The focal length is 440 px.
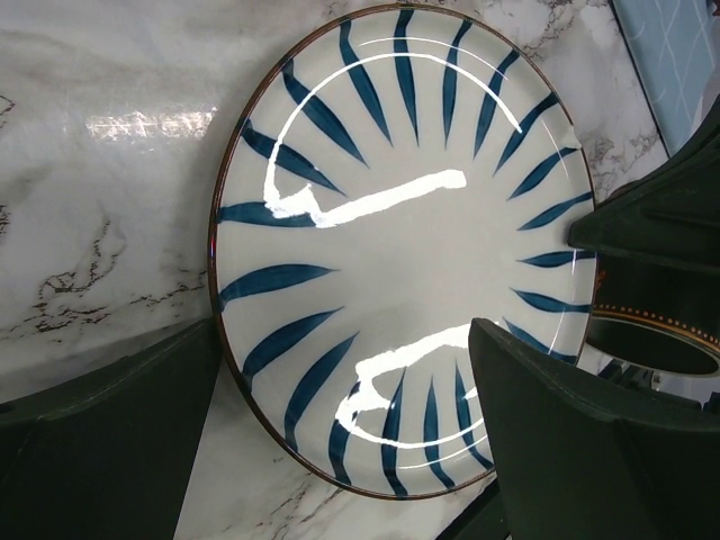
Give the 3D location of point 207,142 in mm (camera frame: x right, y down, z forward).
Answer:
(-51, -44, 144)

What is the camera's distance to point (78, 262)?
0.405 ft

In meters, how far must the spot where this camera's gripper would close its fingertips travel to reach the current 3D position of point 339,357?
0.031

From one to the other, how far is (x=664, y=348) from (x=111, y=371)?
347mm

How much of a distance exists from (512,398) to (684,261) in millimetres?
173

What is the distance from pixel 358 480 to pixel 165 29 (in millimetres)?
176

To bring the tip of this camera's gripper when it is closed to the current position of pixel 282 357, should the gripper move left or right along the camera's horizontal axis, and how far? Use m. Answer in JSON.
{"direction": "left", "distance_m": 0.023}

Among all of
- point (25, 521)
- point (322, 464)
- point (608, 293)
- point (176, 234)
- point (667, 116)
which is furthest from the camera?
point (667, 116)

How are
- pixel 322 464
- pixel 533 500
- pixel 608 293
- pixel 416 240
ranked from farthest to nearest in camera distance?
pixel 608 293 → pixel 416 240 → pixel 322 464 → pixel 533 500

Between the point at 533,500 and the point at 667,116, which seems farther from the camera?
the point at 667,116

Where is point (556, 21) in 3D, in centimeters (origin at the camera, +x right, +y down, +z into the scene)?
(12.6, -16.5, 28.5)

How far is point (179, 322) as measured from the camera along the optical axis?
14.5cm

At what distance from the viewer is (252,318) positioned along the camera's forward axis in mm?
152

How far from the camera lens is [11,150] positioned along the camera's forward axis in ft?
0.364

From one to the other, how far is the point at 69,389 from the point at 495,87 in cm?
20.1

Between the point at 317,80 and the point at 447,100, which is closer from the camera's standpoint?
the point at 317,80

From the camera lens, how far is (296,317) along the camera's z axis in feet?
0.536

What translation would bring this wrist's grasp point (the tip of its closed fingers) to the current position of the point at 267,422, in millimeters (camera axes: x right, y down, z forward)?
(-28, 34, 9)

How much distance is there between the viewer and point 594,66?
12.98 inches

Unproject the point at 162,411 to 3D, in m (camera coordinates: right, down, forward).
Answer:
(-0.048, 0.033, 0.106)

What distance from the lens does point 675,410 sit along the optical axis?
0.076 meters

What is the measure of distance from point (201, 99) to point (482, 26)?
0.412 feet

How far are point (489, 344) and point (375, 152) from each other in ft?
0.302

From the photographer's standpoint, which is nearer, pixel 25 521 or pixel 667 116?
pixel 25 521

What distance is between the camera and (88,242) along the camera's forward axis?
12.5 cm

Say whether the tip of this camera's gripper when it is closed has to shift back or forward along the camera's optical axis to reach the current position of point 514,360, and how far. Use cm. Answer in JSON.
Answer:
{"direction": "back", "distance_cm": 4.4}

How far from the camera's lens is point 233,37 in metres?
0.145
